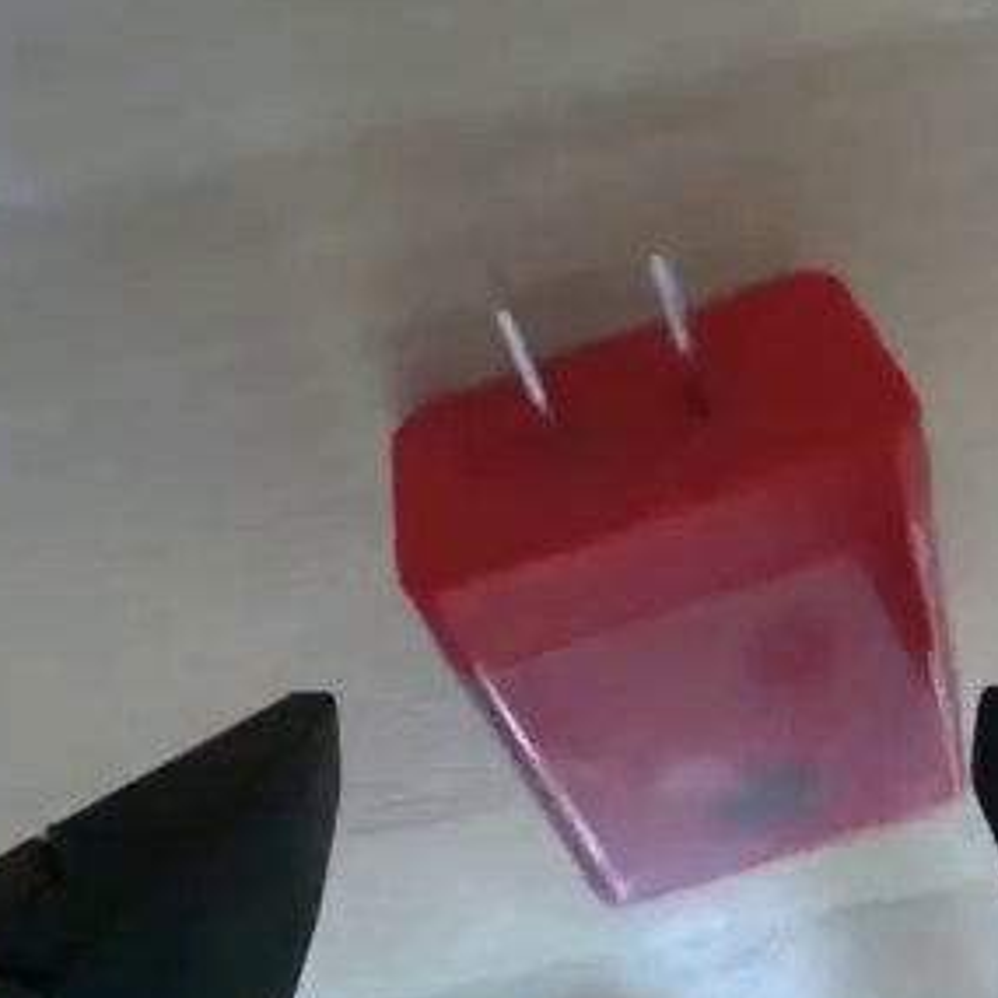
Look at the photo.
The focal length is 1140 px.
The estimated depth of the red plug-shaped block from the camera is 9.5 cm.
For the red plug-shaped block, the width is 4.4 cm.
